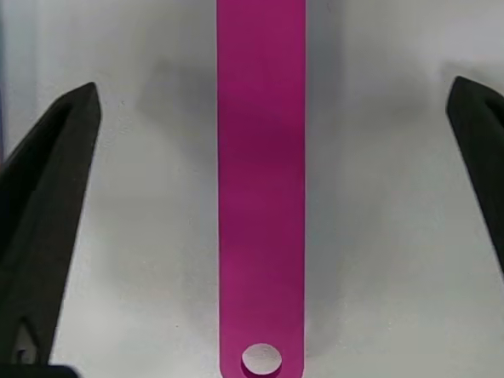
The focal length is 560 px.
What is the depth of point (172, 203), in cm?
13.8
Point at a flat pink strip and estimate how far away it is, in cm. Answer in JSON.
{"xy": [260, 107], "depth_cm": 12.3}
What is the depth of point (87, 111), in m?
0.12
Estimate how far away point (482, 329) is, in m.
0.14
